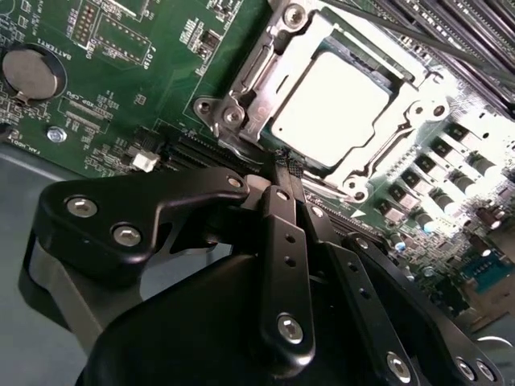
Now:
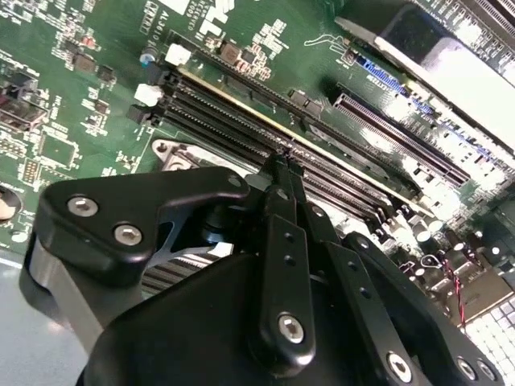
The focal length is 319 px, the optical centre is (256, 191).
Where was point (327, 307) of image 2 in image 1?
on the gripper
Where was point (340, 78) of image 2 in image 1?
out of view
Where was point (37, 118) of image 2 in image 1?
out of view
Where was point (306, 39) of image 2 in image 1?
out of view
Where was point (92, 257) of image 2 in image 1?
on the gripper
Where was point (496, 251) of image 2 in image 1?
out of view
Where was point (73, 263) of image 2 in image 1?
on the gripper
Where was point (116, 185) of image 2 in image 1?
on the gripper
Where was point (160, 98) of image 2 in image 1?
out of view
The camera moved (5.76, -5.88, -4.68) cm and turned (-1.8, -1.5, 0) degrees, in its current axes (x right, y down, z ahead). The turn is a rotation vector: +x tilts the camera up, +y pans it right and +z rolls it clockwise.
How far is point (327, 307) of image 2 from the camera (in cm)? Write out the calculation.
Match in image 1: it moves with the camera, so can't triangulate
Depth by eye ≈ 8.3 cm
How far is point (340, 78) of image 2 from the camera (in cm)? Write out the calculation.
Match in image 1: out of view, so can't triangulate
Depth by eye ≈ 14.6 cm
